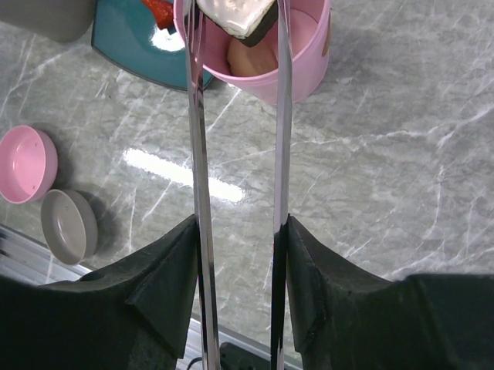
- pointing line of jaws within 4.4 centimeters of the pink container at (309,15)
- Nope
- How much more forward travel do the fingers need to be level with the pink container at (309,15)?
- Roughly 26.4 centimeters
